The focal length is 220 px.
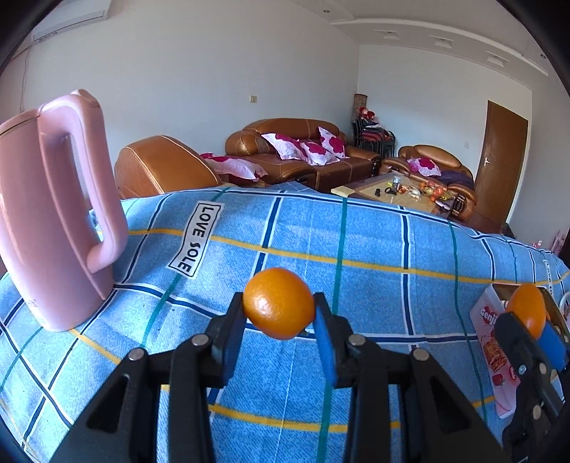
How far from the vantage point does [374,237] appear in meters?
0.225

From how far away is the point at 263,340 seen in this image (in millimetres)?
166

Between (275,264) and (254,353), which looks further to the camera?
(275,264)

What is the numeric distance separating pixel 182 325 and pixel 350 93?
14.556 ft

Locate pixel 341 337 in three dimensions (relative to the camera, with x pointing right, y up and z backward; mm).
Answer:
(26, -38, -81)

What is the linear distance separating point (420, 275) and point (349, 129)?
4224 millimetres

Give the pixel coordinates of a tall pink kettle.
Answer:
(46, 214)

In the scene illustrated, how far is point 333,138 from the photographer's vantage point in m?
2.667

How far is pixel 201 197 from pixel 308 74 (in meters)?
3.286

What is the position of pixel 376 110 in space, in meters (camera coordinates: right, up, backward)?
(1.867, 2.530, -3.281)

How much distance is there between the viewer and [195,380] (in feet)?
0.181

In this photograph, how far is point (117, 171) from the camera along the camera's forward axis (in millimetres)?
1167

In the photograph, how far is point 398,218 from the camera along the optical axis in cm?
23.3

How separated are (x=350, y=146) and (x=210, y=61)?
92.38 inches

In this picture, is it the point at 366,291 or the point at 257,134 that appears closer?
the point at 366,291

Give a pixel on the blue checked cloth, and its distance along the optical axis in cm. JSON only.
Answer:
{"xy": [374, 249], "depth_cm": 22.1}

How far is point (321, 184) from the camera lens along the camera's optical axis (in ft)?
6.614

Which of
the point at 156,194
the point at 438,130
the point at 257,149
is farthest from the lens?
the point at 438,130

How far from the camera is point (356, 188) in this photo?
1459mm
